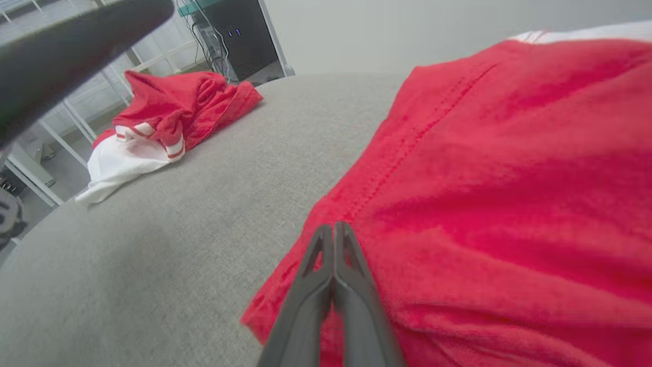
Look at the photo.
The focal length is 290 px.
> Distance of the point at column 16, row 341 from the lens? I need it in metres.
About 0.178m.
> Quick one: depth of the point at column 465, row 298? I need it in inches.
About 3.0in.
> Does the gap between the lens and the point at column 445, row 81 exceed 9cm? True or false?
True.
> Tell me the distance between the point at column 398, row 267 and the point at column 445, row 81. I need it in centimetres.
About 8.5cm.
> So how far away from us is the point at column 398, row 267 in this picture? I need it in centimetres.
About 9.0cm.
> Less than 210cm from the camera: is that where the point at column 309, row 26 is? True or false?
True.
